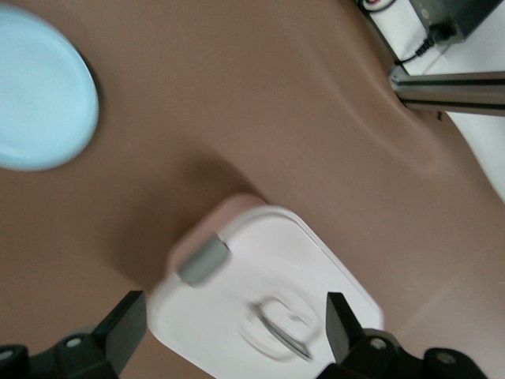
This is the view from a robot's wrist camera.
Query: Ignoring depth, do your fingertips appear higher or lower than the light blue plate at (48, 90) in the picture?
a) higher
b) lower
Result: b) lower
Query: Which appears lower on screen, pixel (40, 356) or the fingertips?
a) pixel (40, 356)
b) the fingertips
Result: a) pixel (40, 356)
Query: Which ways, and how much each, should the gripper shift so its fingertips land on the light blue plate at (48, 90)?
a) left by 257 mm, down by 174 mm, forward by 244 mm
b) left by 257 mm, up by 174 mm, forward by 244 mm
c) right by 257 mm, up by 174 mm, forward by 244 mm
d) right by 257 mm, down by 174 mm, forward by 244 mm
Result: b) left by 257 mm, up by 174 mm, forward by 244 mm
